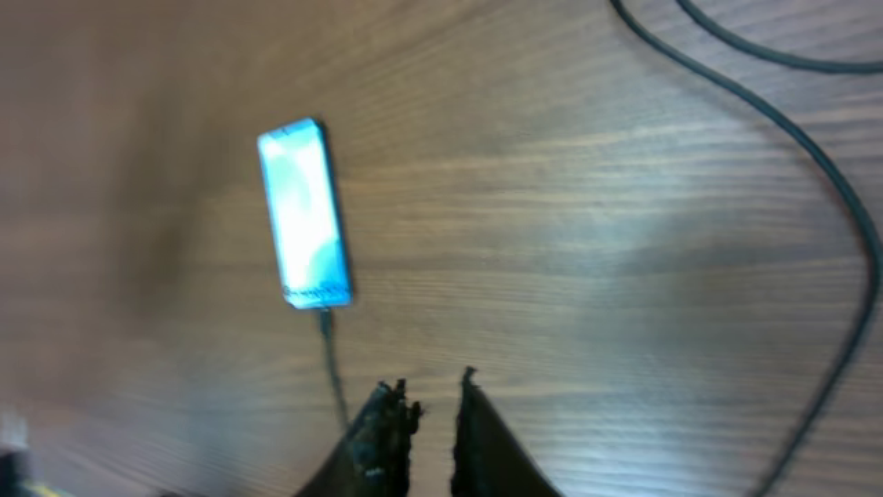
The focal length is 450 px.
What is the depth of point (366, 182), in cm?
37.0
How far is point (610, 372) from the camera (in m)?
0.29
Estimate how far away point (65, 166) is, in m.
0.60
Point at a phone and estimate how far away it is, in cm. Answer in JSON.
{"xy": [298, 184], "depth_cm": 39.4}
